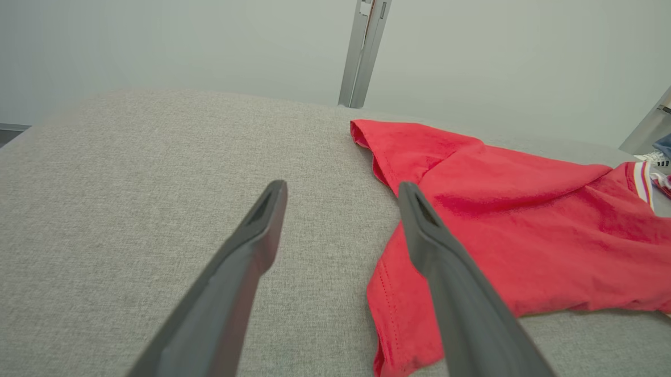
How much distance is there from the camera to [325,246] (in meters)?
0.222

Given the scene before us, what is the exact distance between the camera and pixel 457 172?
11.25 inches

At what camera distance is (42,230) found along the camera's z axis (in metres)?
0.192

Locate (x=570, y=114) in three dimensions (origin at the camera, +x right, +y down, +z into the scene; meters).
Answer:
(0.724, -0.229, 0.829)

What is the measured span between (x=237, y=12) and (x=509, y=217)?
0.656m

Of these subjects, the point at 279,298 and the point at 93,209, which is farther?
the point at 93,209

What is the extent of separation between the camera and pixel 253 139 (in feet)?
1.026

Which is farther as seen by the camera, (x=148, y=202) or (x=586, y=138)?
(x=586, y=138)

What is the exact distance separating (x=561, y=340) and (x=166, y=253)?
0.295 metres

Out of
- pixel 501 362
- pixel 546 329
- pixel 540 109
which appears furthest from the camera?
pixel 540 109

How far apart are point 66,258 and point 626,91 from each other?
1.269 m

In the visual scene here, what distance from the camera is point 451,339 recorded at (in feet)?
0.211

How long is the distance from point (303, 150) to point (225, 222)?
0.126 m

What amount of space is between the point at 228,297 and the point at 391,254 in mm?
159

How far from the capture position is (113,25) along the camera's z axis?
22.84 inches

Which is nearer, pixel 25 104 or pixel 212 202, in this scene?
pixel 212 202

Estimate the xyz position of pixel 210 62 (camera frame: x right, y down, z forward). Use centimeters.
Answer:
(-30.5, -30.7, 65.4)

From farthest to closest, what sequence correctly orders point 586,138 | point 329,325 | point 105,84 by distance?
point 586,138
point 105,84
point 329,325

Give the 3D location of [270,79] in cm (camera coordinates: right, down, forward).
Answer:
(-16.5, -28.0, 69.3)

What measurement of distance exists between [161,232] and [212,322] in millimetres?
179

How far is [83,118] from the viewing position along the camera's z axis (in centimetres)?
30.7

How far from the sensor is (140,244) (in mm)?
196

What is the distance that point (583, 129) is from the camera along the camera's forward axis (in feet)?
2.854
